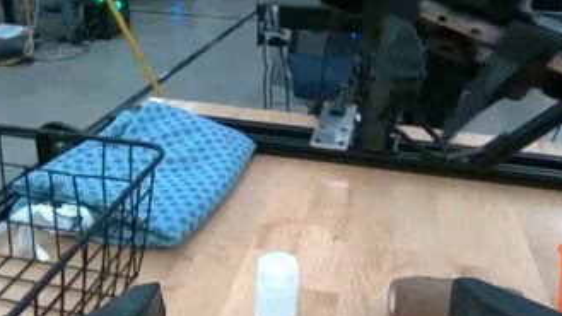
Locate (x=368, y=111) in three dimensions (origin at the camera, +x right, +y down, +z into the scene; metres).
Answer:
(0.115, -0.060, 0.752)

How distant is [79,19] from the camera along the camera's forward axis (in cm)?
492.0

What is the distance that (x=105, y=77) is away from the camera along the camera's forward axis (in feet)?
13.065

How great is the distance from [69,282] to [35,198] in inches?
4.71

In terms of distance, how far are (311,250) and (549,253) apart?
25.2 centimetres

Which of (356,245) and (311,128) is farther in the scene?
(311,128)

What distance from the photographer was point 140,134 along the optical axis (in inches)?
27.93

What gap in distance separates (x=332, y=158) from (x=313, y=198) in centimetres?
11.7

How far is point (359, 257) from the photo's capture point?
1.816 ft

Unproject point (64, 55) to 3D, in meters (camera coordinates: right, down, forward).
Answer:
(-1.748, -0.821, 4.451)

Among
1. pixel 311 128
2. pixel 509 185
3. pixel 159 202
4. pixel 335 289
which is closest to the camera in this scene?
pixel 335 289

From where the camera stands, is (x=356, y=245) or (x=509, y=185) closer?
(x=356, y=245)

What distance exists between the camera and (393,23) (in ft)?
1.080

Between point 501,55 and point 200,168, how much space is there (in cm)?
40.8

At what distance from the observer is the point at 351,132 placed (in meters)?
0.798

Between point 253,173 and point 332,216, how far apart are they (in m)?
0.135

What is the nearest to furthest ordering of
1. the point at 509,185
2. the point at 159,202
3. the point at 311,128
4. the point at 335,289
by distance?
the point at 335,289 → the point at 159,202 → the point at 509,185 → the point at 311,128

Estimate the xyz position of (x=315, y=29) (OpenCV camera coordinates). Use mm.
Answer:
(69, -263, 1174)

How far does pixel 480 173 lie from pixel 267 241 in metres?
0.334

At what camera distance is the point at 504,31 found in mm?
316

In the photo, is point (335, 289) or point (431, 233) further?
point (431, 233)

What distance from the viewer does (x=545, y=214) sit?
66.7 centimetres

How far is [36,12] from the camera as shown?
15.169 feet
